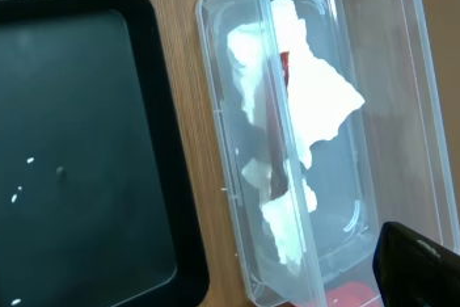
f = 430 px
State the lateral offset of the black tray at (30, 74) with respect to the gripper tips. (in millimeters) 113mm left
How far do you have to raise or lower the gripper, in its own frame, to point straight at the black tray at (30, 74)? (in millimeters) 63mm down
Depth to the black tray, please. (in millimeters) 339mm
